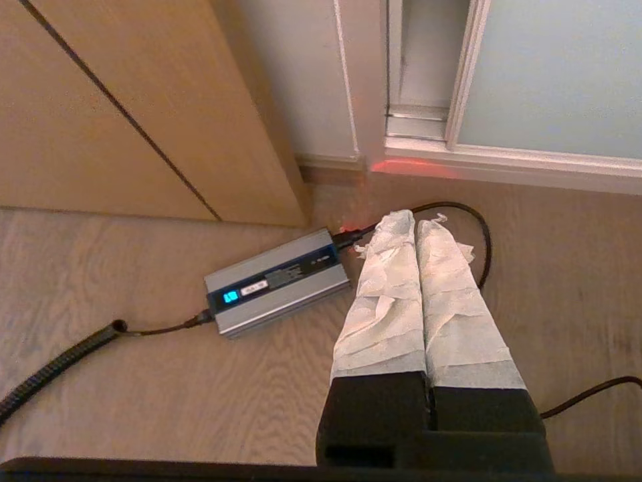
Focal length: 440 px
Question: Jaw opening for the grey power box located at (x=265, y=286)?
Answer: 108 mm

